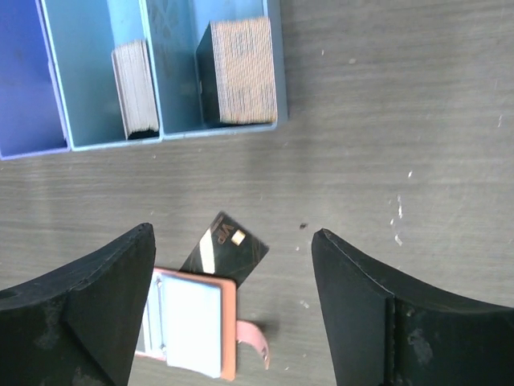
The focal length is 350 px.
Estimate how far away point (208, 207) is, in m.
0.307
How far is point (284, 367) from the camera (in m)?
0.323
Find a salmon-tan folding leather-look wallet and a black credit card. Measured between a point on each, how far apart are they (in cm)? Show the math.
Salmon-tan folding leather-look wallet: at (193, 331), depth ≈ 33.2 cm
Black credit card: at (226, 255), depth ≈ 31.2 cm
Offset in the image plane ≈ 8.3 cm
Depth offset = 33.2 - 31.2 = 2.0 cm
Straight-line distance = √(offset in the image plane² + depth offset²) = √(8.3² + 2.0²) = 8.5 cm
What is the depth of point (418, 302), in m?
0.067
